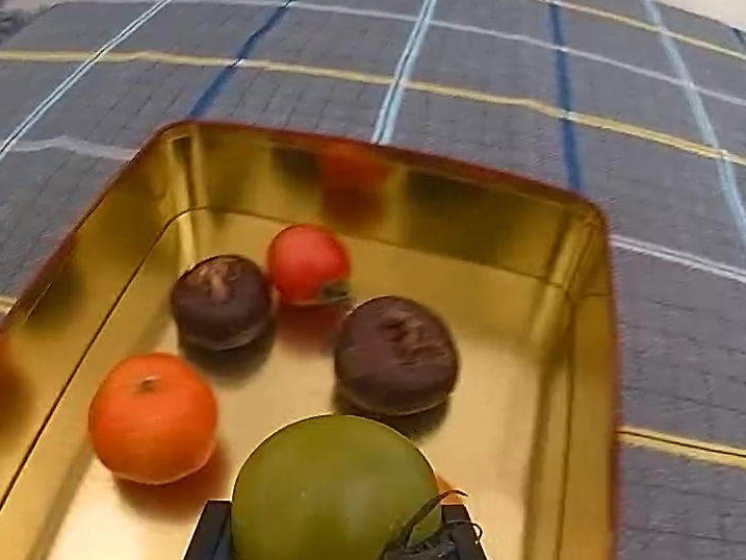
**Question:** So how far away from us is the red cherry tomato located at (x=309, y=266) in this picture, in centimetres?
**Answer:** about 22.5 cm

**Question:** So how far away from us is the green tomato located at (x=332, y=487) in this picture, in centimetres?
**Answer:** about 10.0 cm

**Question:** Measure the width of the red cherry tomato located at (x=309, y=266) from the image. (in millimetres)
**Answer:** about 29 mm

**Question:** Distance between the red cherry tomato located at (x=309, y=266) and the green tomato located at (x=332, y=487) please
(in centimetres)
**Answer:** about 13.5 cm

